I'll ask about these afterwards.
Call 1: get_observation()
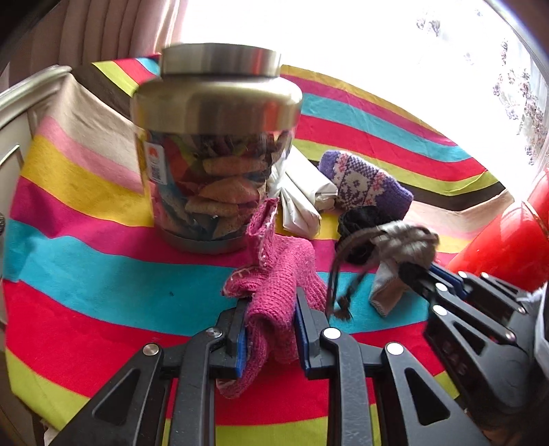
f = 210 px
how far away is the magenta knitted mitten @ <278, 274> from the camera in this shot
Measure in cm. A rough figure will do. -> 11 centimeters
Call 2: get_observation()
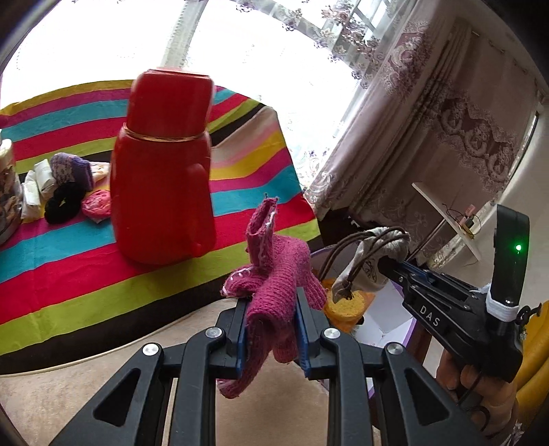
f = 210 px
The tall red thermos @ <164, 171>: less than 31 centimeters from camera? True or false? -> true
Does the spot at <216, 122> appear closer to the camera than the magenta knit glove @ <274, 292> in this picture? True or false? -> false
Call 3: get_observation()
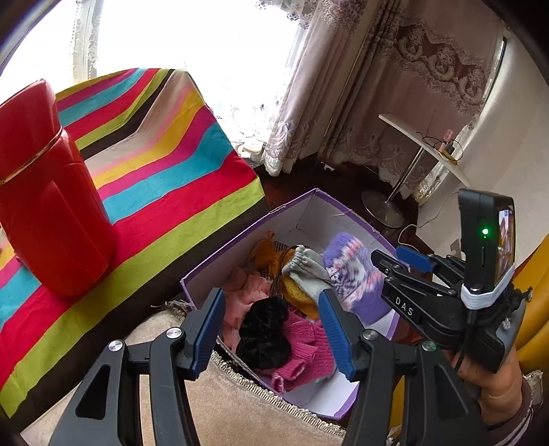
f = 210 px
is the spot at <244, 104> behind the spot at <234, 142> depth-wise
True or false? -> false
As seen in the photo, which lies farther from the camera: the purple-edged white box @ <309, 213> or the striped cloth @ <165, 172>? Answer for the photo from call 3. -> the purple-edged white box
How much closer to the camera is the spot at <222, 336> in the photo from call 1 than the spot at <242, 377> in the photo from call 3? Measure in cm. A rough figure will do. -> 9 centimeters
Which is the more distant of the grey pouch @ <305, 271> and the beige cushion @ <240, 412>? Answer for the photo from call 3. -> the grey pouch
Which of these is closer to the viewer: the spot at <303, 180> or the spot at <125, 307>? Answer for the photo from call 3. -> the spot at <125, 307>
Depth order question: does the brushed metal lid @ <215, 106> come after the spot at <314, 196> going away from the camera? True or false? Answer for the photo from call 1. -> false
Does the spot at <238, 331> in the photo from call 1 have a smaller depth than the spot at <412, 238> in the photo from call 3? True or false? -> true
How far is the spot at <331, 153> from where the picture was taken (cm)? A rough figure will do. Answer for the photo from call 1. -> 25 centimeters
